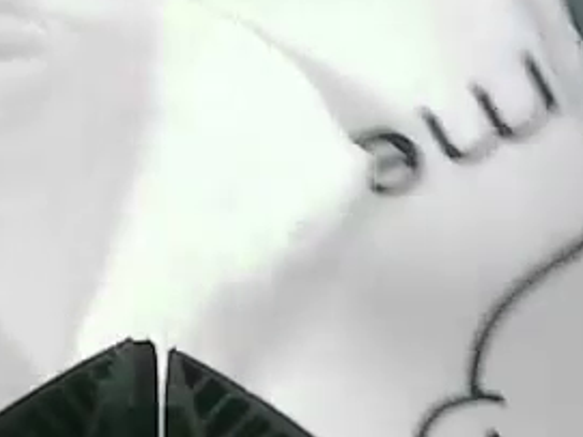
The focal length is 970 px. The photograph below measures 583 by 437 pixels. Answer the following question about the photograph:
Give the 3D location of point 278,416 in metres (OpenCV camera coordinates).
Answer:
(-0.002, 0.024, 0.119)

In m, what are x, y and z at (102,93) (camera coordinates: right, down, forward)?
(-0.033, -0.022, 0.169)

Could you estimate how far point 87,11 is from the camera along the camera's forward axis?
0.167 metres

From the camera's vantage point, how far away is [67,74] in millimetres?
168

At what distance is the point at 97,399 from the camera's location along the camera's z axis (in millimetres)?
118

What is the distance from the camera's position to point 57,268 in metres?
0.174

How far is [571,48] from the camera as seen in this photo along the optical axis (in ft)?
0.618

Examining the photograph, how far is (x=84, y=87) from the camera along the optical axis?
169 mm

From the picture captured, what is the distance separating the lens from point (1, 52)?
0.168 m

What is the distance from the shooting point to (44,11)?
6.61 inches
